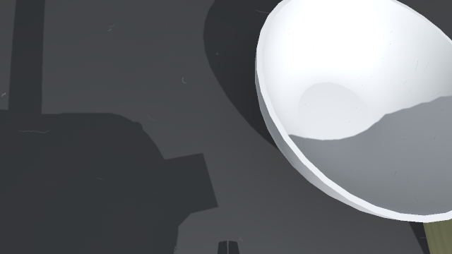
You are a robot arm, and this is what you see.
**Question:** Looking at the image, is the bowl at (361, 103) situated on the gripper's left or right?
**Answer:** Should be right.

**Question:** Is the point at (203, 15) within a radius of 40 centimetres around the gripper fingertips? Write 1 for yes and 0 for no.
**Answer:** 1

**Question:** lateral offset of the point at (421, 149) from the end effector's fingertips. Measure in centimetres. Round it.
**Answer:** My estimate is 12 centimetres right.

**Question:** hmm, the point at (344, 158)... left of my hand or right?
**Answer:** I'd say right.

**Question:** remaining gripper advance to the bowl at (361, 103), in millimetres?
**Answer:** Around 99 millimetres to go.

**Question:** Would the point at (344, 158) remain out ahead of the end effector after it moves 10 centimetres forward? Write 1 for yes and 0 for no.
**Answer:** 0

